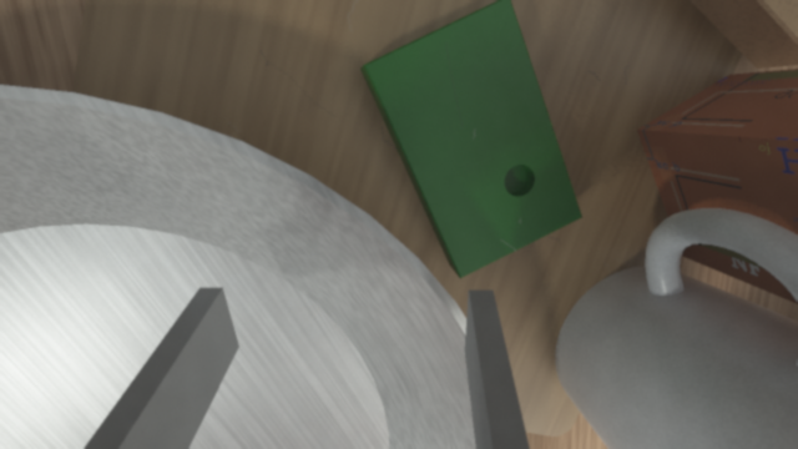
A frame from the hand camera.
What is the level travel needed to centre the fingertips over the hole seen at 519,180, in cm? 6.4
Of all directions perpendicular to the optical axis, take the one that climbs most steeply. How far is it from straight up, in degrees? 72
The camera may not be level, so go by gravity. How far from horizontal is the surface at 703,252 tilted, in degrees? 90
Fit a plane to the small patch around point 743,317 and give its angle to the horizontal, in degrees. 89
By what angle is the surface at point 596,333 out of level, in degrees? 88
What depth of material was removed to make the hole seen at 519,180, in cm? 0.6
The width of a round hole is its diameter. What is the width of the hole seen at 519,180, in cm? 1.0
